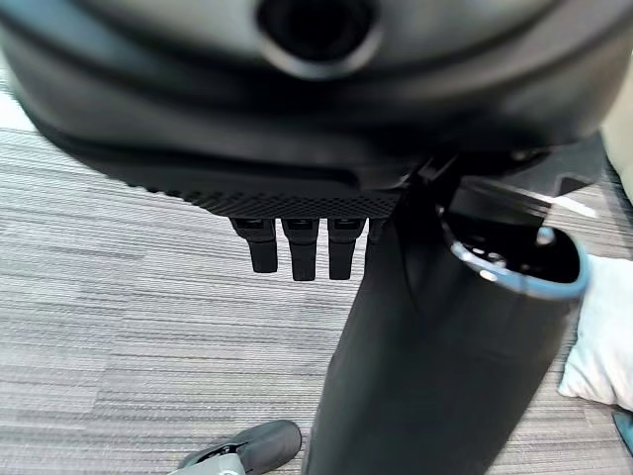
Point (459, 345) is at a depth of 6.2 cm.
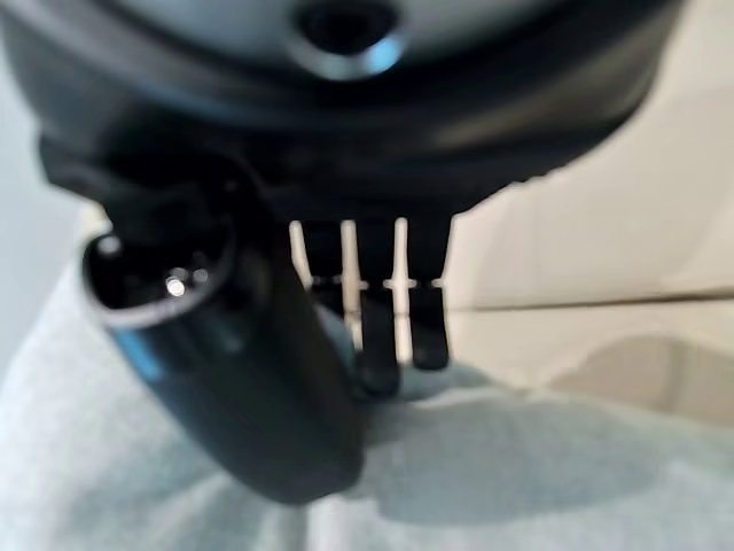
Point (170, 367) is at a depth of 6.3 cm.
